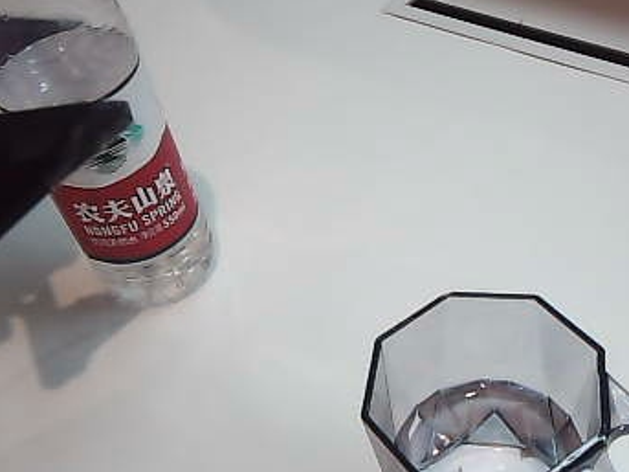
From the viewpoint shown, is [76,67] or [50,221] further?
[50,221]

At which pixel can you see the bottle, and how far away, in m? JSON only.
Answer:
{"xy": [83, 90], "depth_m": 0.360}

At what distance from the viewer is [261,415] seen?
0.391 meters

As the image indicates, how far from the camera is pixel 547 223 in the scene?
44.9 centimetres

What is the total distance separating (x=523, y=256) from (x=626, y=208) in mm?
66

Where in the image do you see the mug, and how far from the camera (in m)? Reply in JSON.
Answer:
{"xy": [497, 450], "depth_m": 0.337}

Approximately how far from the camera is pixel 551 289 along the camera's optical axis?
0.416 m

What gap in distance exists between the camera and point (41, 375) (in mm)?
432

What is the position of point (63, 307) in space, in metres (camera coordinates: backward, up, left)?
(-0.463, -0.039, 0.135)

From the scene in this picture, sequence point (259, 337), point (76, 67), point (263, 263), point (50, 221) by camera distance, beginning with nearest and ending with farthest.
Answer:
point (76, 67) → point (259, 337) → point (263, 263) → point (50, 221)

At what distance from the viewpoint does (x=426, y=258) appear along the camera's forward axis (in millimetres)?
446

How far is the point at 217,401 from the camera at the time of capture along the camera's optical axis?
40.2 cm

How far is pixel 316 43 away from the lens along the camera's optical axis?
60.9 cm

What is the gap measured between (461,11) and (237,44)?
0.536 ft

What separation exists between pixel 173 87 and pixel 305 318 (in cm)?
24.1

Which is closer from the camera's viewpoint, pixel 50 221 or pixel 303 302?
pixel 303 302

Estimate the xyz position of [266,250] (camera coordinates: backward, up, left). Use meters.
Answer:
(-0.469, -0.008, 0.026)

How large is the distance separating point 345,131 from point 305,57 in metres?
0.092

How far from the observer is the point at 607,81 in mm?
526
